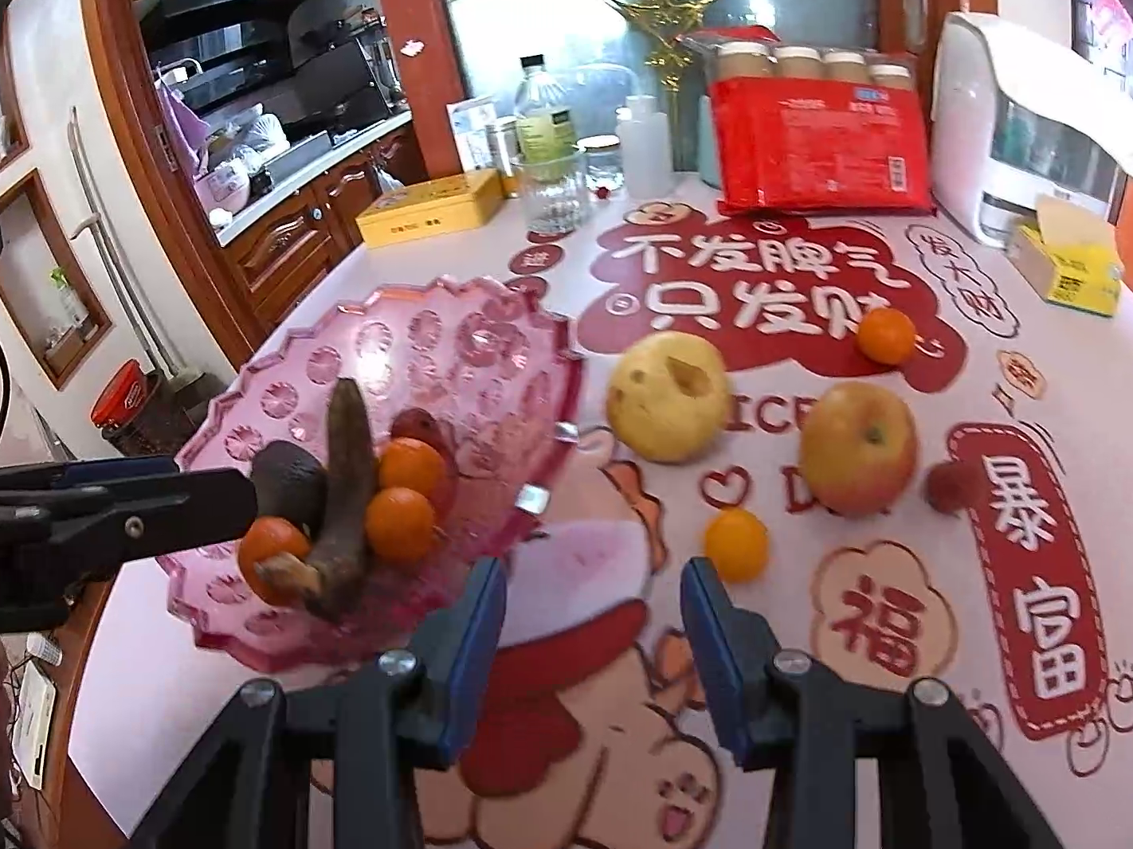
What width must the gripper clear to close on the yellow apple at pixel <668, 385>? 0.064 m
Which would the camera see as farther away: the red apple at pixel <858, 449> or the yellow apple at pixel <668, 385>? the yellow apple
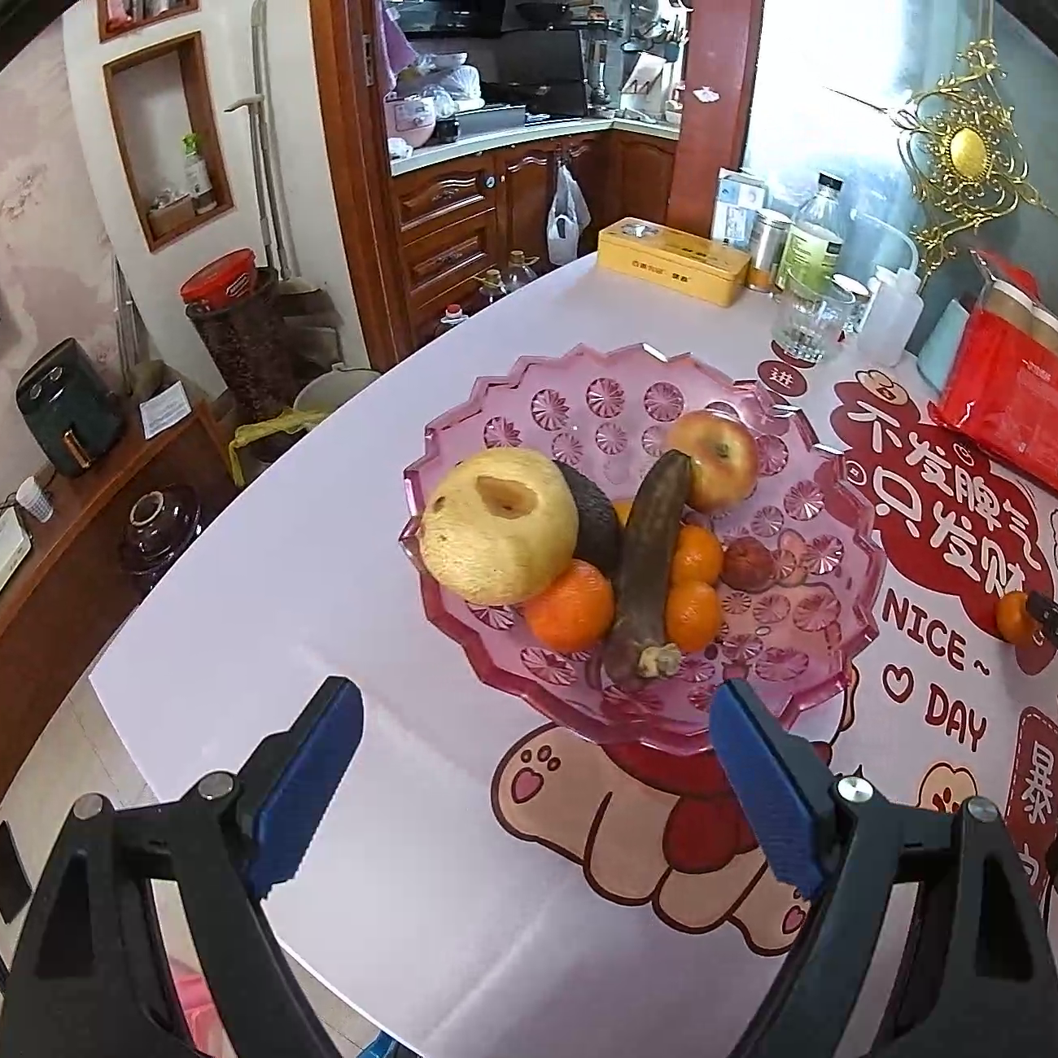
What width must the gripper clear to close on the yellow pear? 0.069 m
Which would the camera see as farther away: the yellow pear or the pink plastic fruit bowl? the pink plastic fruit bowl
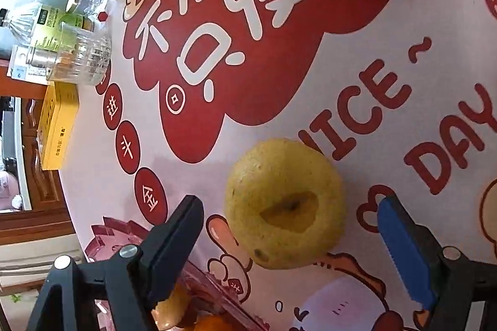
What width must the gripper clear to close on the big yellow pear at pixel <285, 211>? 0.062 m
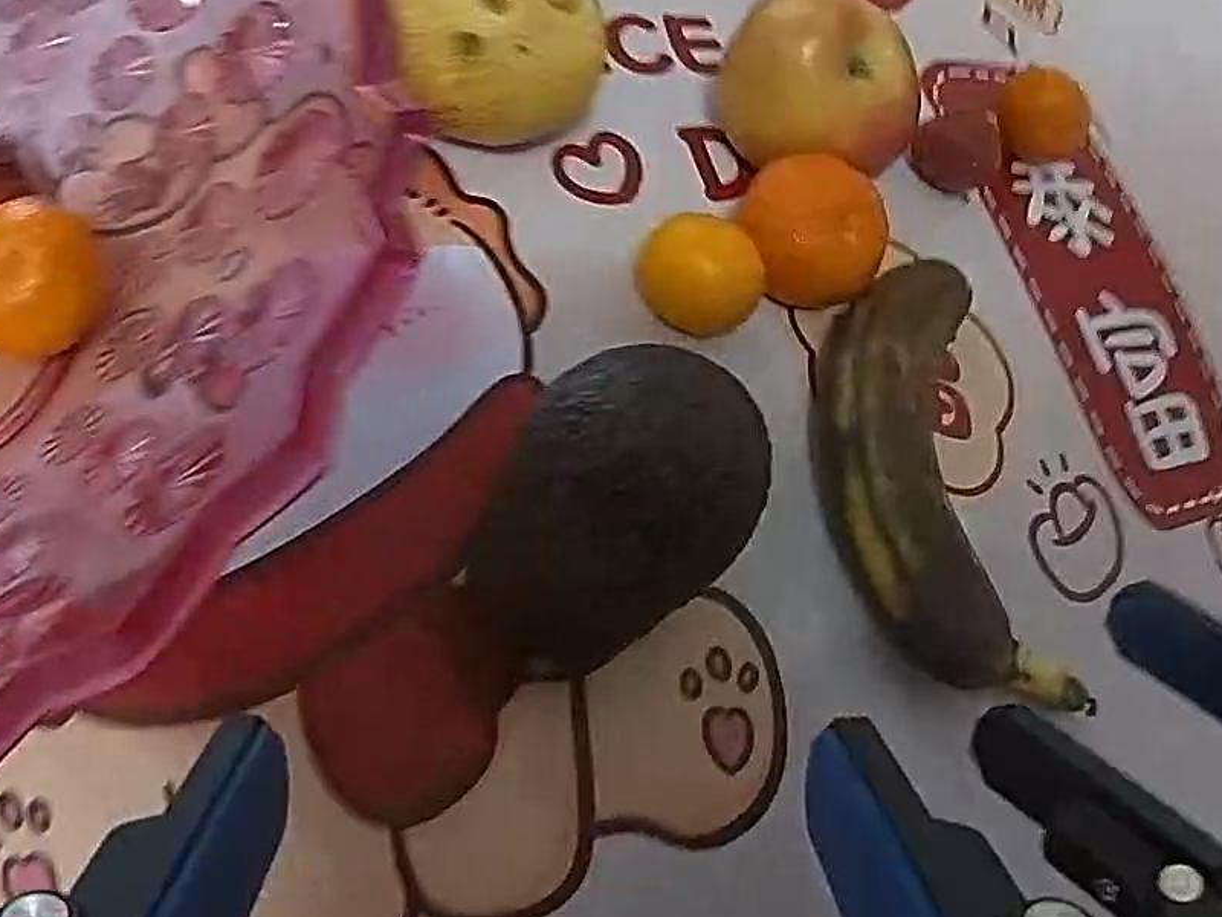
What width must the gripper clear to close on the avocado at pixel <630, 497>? 0.054 m
